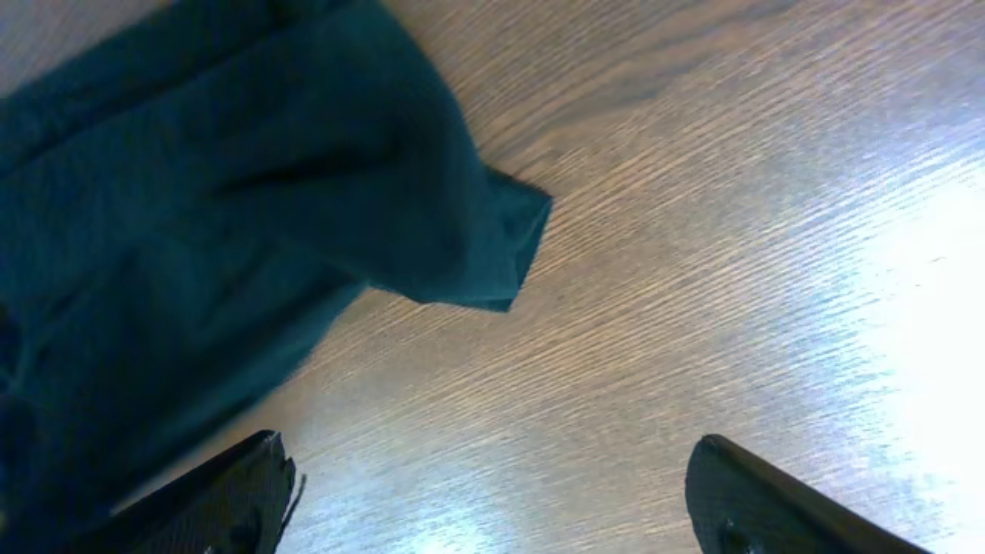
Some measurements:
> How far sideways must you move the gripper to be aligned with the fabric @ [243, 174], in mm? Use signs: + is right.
-123
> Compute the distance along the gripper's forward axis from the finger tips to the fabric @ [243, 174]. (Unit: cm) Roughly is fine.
17
